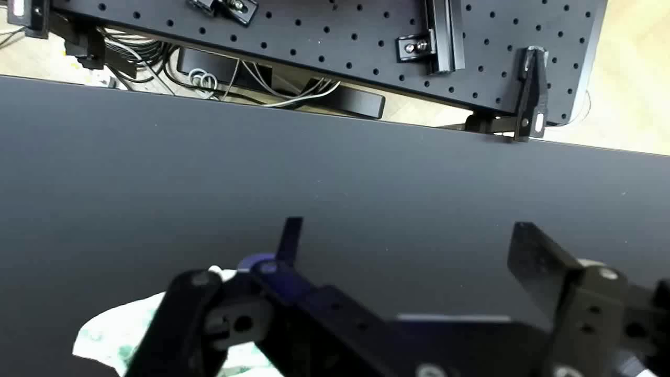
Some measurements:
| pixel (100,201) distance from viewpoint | 39.2 cm |
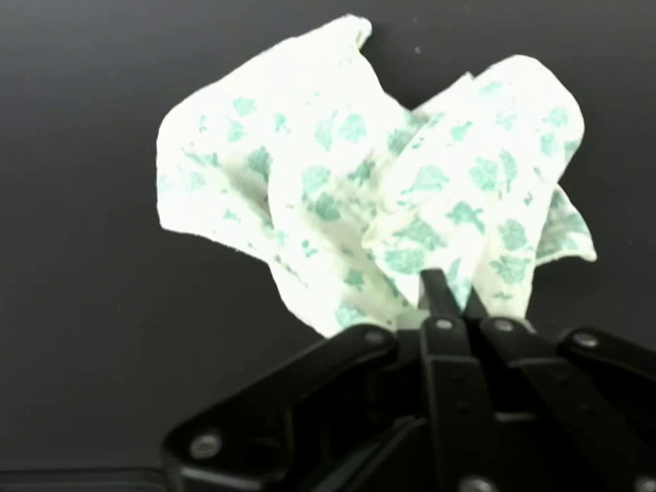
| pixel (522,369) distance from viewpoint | 10.1 cm |
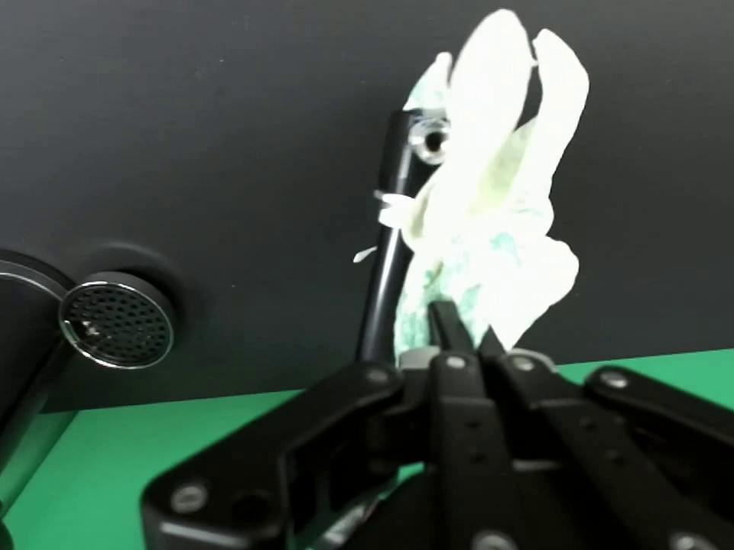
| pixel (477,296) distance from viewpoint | 16.1 cm |
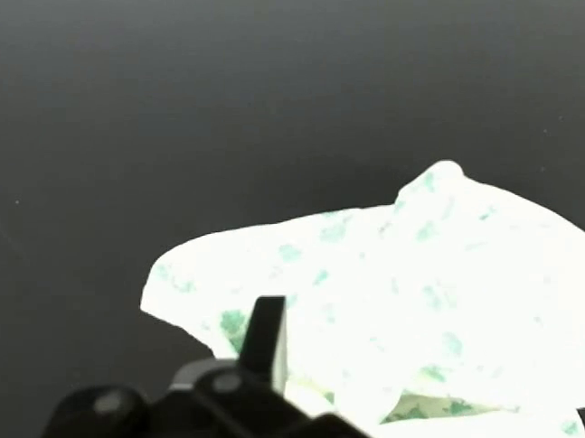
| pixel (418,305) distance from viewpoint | 26.1 cm |
